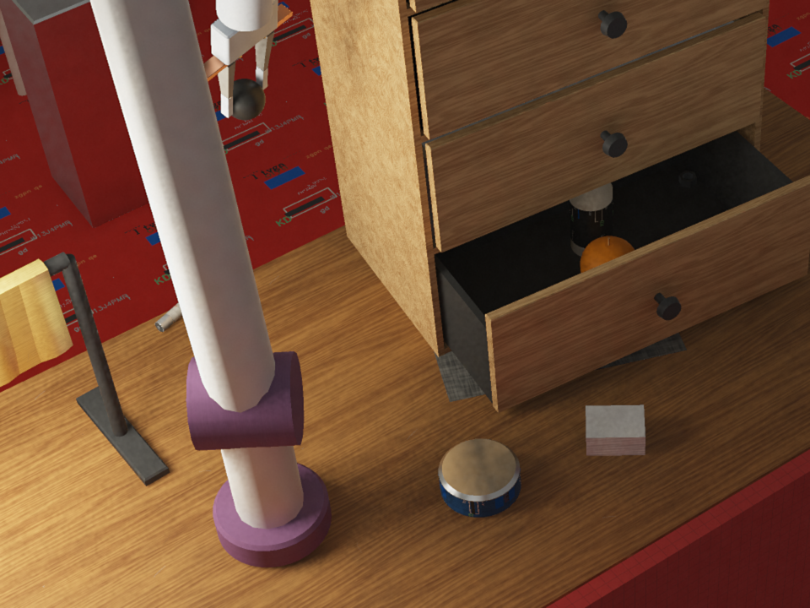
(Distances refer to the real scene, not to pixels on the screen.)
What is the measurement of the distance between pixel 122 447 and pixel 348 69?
480 mm

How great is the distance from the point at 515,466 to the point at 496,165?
12.32 inches

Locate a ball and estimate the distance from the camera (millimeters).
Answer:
(247, 99), 1738 millimeters

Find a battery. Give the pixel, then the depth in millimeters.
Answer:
(169, 318), 2013 millimeters

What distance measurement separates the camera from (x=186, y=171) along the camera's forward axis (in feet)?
4.528

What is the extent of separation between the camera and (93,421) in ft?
6.287

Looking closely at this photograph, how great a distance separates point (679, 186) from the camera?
82.63 inches

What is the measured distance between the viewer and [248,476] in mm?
1688

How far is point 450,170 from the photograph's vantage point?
175.8cm

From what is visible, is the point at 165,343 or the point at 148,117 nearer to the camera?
the point at 148,117

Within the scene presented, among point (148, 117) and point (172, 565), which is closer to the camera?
point (148, 117)

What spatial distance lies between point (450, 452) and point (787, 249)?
0.458m

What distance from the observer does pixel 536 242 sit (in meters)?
2.050

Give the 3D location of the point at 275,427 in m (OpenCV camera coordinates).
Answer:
(-0.123, 0.117, 1.622)

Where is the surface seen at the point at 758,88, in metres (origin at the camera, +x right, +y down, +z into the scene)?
(0.392, -0.239, 1.900)

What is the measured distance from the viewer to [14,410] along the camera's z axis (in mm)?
1946

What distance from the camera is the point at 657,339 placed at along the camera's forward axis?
191.3 cm

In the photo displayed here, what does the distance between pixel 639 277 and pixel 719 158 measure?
0.909 feet
